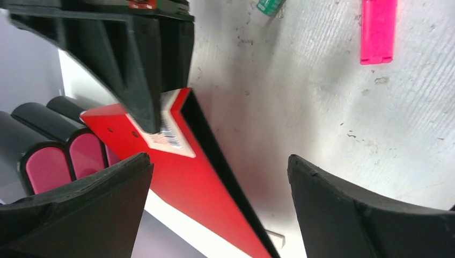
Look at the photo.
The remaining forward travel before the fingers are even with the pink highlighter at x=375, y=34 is 116mm.
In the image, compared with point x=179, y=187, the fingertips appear higher.
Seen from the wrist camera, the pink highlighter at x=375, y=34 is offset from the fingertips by 136mm to the right.
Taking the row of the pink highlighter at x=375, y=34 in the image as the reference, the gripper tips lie below it.
